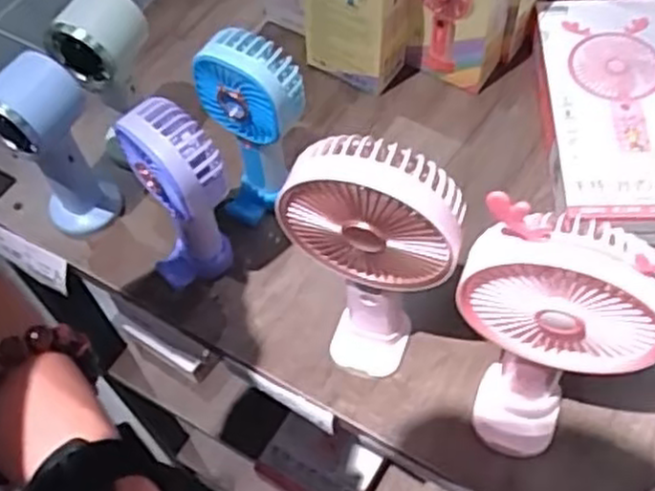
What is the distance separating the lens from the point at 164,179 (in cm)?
49.6

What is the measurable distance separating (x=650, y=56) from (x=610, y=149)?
0.383 feet

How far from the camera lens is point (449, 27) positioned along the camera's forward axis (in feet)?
2.148

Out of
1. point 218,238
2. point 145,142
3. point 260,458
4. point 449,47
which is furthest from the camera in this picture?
point 260,458

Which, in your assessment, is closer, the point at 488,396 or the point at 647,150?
the point at 488,396

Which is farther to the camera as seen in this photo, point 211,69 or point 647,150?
point 647,150

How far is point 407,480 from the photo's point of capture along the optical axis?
85.4 cm

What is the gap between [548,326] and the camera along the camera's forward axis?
41.8 centimetres

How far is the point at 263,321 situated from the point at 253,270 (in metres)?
0.045

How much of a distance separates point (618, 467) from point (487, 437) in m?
0.090

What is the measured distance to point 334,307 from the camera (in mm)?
591

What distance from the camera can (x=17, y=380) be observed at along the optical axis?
327 millimetres

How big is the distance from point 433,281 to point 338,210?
0.077m

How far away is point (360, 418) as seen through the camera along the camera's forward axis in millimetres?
544

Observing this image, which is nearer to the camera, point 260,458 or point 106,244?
point 106,244

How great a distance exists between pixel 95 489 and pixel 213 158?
266 mm

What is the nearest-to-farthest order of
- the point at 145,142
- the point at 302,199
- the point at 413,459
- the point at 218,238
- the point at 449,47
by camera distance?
the point at 302,199
the point at 145,142
the point at 413,459
the point at 218,238
the point at 449,47

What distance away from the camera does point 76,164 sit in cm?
59.6

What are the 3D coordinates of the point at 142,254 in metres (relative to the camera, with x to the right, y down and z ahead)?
(-0.153, 0.008, 0.635)

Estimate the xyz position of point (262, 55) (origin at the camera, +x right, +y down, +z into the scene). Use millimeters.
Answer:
(-45, -133, 534)

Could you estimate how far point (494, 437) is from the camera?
53.0cm

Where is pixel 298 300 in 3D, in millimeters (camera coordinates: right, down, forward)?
(-23, 43, 602)

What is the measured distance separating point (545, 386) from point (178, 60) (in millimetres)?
487
